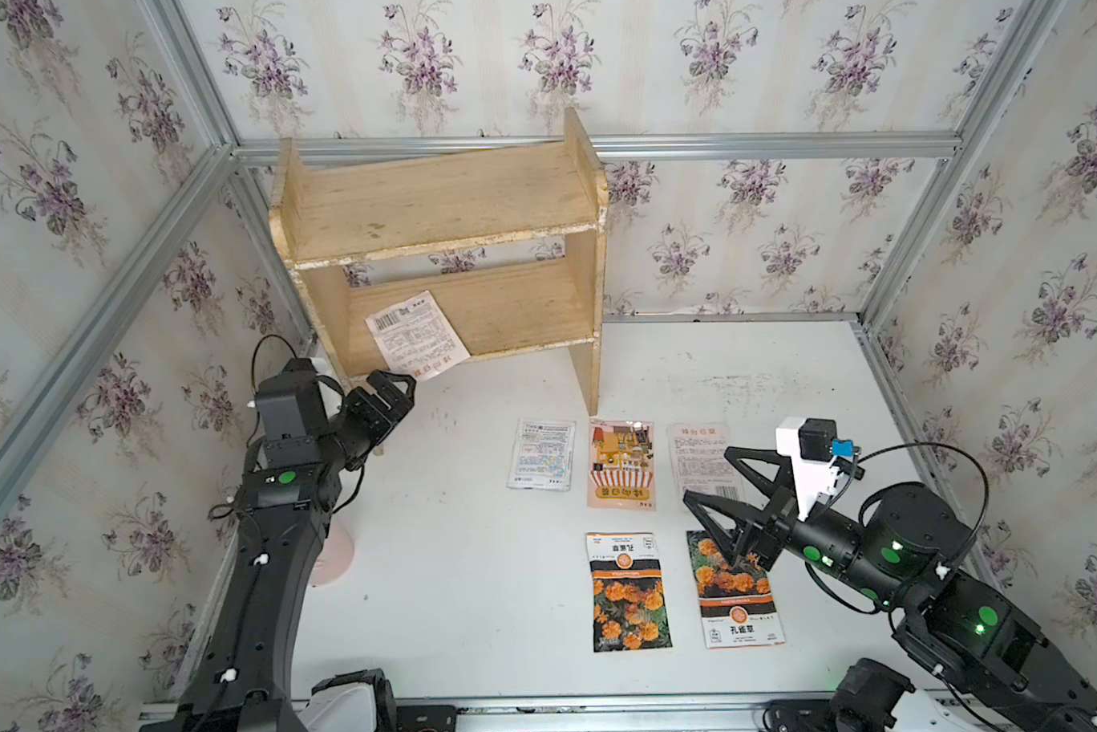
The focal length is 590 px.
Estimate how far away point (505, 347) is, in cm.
89.8
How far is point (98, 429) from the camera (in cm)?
71.9
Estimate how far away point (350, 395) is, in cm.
70.1
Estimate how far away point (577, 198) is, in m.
0.78
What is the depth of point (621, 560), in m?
0.90
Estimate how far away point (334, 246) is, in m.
0.71
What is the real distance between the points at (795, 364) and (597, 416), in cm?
41.9
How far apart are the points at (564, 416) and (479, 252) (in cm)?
36.9
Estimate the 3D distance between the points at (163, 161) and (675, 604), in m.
0.97
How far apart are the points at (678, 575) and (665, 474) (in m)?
0.18
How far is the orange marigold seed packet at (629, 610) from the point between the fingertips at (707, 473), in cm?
32.9
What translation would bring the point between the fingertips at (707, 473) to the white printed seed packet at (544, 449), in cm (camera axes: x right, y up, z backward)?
-19.4, -2.7, -39.7
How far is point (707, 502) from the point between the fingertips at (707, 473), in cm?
6.0
